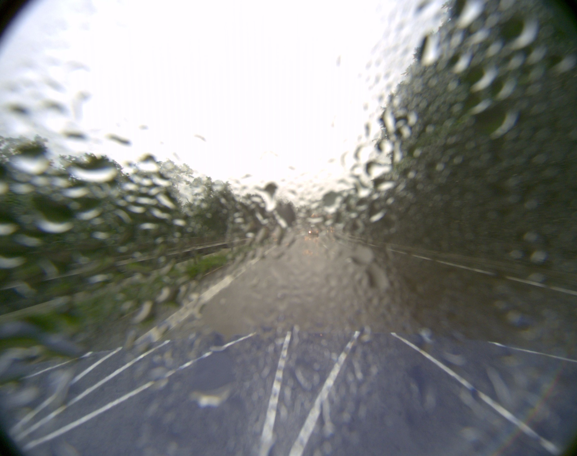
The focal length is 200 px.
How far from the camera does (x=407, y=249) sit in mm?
13280

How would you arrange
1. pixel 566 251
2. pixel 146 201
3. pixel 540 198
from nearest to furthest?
pixel 566 251 < pixel 540 198 < pixel 146 201

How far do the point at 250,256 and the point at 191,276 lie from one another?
19.6ft

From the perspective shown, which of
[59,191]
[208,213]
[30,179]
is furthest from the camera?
[208,213]

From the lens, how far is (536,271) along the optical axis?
6.28 meters

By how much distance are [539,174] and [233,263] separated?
11.7 metres

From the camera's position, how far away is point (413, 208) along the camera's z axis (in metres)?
14.4

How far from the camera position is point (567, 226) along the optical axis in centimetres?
585

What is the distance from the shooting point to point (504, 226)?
7.61 meters

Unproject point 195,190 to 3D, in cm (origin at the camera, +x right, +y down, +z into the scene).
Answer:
(-2399, -1027, 5180)

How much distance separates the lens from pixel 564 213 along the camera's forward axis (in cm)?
593

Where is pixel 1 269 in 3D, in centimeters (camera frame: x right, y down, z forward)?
(-1086, 149, 764)

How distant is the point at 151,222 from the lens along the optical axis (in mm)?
21740

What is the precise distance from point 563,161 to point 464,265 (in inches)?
167

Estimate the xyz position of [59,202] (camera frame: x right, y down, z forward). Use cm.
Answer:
(-1771, -217, 1558)

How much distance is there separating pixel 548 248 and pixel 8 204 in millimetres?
21789

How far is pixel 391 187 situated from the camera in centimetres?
2033

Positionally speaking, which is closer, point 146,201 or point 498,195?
point 498,195

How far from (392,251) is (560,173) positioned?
776 centimetres

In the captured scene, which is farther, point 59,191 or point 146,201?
point 146,201

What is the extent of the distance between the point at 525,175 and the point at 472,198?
2.20 metres

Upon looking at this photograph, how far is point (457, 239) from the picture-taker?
9715 mm

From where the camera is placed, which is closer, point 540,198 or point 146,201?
point 540,198
